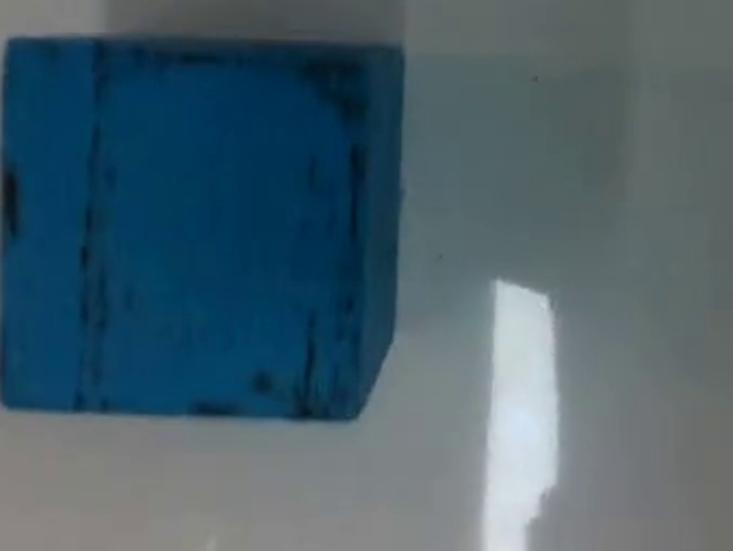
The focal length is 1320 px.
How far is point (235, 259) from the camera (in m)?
0.17
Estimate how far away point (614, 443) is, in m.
0.23
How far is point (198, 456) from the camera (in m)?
0.23
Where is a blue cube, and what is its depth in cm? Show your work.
Position in the image: (202, 189)
Edge pixels: (193, 413), (204, 42)
Span in pixels = √((204 − 193)² + (413 − 42)²) = 371 px
Real span ≈ 4.9 cm
Distance from the camera = focal length × real span / span in pixels = 1320 × 4.9 / 371 = 17.4 cm
